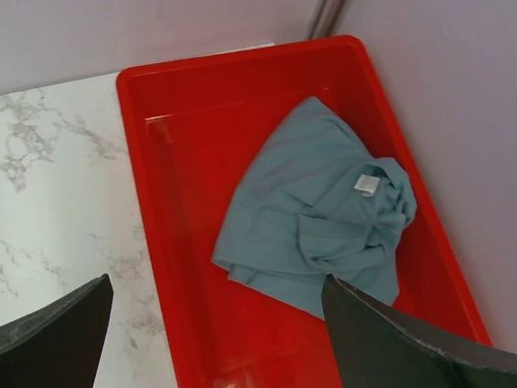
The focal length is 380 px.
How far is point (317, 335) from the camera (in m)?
0.416
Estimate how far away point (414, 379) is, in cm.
7.9
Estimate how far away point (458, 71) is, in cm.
33.5
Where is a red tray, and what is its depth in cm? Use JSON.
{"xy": [173, 242], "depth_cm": 43.4}
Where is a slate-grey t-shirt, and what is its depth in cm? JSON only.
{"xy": [318, 233], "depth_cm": 41.1}
